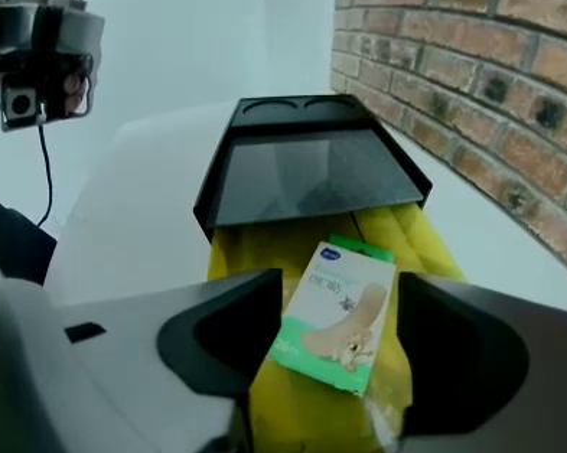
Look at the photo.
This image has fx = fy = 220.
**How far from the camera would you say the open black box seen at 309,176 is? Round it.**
21 cm

